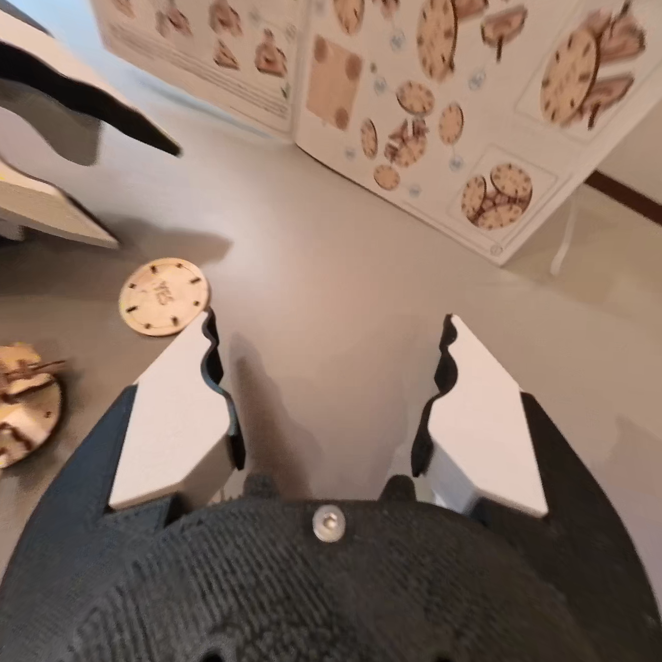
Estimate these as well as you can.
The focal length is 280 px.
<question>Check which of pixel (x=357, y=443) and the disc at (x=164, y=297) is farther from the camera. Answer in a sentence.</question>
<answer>Checking pixel (x=357, y=443) against the disc at (x=164, y=297), the farther from the camera turns out to be the disc at (x=164, y=297).</answer>
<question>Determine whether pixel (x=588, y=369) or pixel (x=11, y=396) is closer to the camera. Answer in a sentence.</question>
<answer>Of pixel (x=588, y=369) and pixel (x=11, y=396), nearest the camera position is pixel (x=11, y=396).</answer>
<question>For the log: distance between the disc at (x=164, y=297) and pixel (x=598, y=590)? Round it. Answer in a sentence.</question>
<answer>In the real scene, the disc at (x=164, y=297) and pixel (x=598, y=590) are separated by 20 cm, point to point.</answer>
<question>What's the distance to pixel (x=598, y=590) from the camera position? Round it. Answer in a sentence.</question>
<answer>As far as I can tell, pixel (x=598, y=590) is 5 cm from the camera.</answer>
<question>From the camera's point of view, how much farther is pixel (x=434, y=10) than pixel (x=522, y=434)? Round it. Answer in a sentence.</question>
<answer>Pixel (x=434, y=10) sits deeper in the scene than pixel (x=522, y=434), by 6 cm.</answer>
